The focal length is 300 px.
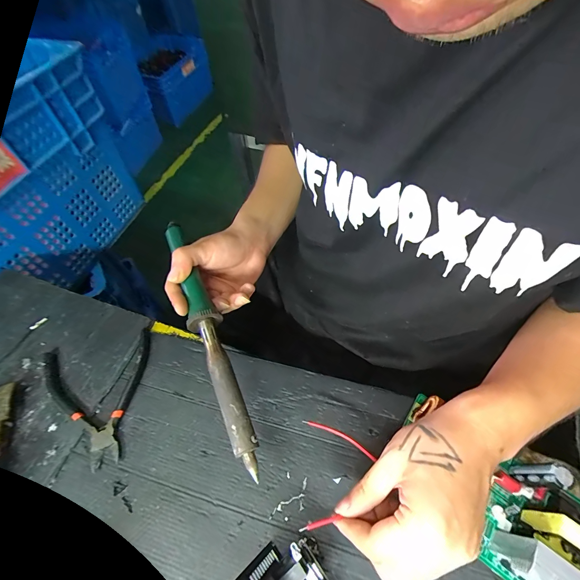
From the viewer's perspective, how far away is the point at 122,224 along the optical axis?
67.7 cm

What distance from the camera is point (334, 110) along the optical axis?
231 mm

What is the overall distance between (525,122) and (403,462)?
0.22m

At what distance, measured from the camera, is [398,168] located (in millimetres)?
207

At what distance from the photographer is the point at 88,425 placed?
33.0 centimetres

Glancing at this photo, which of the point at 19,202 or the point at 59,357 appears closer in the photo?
the point at 59,357

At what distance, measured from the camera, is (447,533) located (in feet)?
0.60

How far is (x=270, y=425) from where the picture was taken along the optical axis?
324mm

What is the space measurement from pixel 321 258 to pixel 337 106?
0.536 feet

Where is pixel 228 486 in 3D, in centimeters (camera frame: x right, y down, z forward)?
(-6.1, 19.3, 29.7)

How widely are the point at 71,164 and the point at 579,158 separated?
65.8cm

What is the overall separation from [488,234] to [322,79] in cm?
16.4

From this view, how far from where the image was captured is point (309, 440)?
0.31 metres

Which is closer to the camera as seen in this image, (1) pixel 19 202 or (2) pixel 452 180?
(2) pixel 452 180

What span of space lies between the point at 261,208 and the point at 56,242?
1.447 ft

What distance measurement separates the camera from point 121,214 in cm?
66.5

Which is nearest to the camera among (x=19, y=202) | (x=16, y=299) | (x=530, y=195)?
(x=530, y=195)

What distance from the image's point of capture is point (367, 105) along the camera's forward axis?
8.06 inches

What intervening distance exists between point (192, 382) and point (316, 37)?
1.144 feet

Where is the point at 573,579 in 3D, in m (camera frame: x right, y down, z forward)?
(0.188, 0.192, 0.201)

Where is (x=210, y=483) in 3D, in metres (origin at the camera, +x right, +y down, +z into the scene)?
(-0.079, 0.192, 0.300)

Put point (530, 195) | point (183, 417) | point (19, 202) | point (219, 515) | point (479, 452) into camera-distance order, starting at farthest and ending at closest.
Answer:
point (19, 202) → point (183, 417) → point (219, 515) → point (479, 452) → point (530, 195)

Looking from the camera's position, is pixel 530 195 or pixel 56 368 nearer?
pixel 530 195
